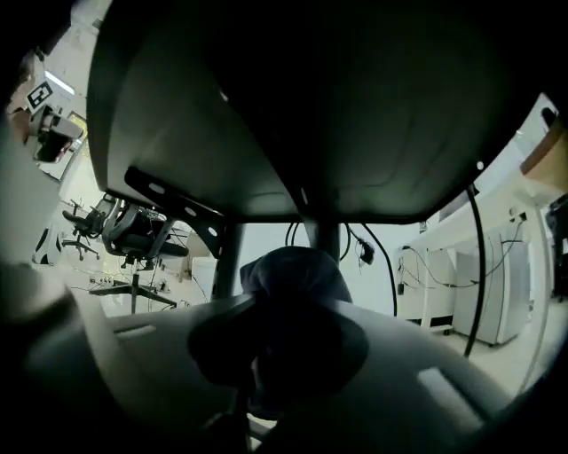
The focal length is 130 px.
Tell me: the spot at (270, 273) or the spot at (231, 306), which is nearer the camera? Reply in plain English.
Between the spot at (270, 273) and the spot at (231, 306), the one closer to the camera is the spot at (231, 306).
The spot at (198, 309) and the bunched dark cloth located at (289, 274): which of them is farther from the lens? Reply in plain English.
Depth comparison of the spot at (198, 309) and the bunched dark cloth located at (289, 274): the farther is the bunched dark cloth located at (289, 274).
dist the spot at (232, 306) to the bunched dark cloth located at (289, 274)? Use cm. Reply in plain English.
The distance of the spot at (232, 306) from the bunched dark cloth located at (289, 274) is about 4.7cm.
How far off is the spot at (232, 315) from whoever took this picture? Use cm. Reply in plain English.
The estimated depth of the spot at (232, 315) from the camera is 6.3cm.
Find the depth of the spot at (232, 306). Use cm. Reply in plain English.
The camera sees the spot at (232, 306) at a depth of 7.0cm.
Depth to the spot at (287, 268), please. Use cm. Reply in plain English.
The spot at (287, 268) appears at a camera distance of 10.0cm.
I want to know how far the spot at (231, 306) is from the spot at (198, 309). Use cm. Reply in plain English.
The real-world distance between the spot at (231, 306) and the spot at (198, 309) is approximately 1.9cm.
